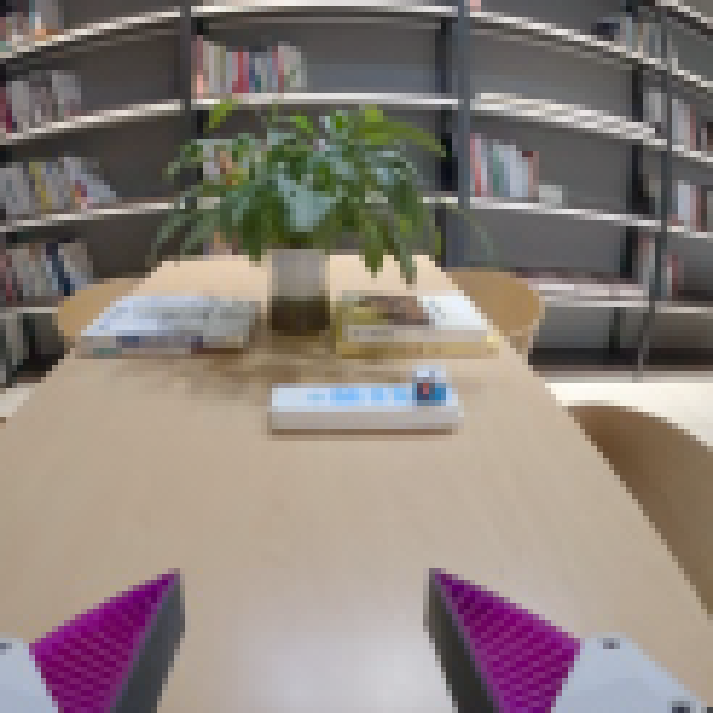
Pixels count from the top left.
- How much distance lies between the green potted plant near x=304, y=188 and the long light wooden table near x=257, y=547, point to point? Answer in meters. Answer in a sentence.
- A straight line from the green potted plant near x=304, y=188 to the long light wooden table near x=257, y=547 would be 0.42 metres long.
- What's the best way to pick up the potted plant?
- Grip it firmly around the pot rather than by the leaves, and keep it upright.
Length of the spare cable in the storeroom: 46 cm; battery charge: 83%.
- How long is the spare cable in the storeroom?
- 46 cm
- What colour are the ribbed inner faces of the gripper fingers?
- Purple or magenta
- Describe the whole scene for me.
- A long table stands in a room lined with shelves of books, with a few chairs around it. On the table are a leafy plant, some books on either side of it, and a flat, narrow object with a small item on top. Two gripper fingers reach in from the bottom of the view.
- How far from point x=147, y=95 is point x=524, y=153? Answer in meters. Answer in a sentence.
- As the crow flies, point x=524, y=153 to point x=147, y=95 is 1.72 metres.
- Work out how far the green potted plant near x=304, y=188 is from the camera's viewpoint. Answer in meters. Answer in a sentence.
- The green potted plant near x=304, y=188 is at a depth of 0.59 metres.
